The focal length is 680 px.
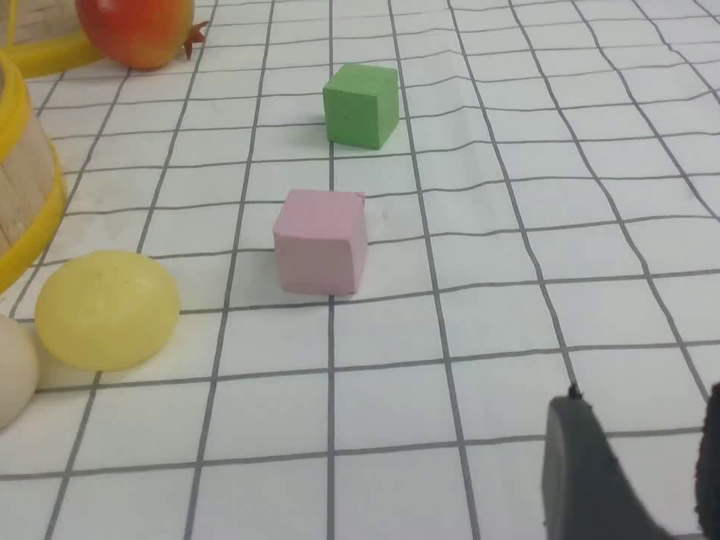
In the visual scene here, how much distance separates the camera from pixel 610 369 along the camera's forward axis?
269 mm

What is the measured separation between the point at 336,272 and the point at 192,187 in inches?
4.84

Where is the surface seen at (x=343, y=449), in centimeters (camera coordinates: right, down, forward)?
(-0.6, 6.7, 25.3)

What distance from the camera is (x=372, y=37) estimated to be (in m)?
0.489

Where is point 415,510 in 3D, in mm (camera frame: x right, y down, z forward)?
(19, 83, 234)

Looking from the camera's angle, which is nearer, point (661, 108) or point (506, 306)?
point (506, 306)

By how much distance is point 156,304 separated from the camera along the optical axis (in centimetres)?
28.2

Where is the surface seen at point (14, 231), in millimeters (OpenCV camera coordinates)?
(-164, -18, 331)

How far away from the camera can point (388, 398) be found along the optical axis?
268 millimetres

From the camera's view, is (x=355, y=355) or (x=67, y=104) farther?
(x=67, y=104)

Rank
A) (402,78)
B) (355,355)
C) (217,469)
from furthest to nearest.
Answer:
(402,78), (355,355), (217,469)

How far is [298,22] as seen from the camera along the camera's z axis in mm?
514

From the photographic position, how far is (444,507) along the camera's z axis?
0.234 metres

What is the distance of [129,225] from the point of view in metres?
0.361

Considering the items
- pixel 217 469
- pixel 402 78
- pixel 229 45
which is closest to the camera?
pixel 217 469

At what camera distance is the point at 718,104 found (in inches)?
15.64

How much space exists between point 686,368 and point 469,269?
3.96 inches

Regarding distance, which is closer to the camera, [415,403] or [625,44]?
[415,403]

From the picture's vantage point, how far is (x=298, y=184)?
375 mm

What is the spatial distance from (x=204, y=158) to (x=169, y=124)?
48mm

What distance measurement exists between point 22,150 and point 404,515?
0.815 feet

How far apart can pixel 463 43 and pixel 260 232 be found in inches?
8.75

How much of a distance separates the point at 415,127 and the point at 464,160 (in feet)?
0.149
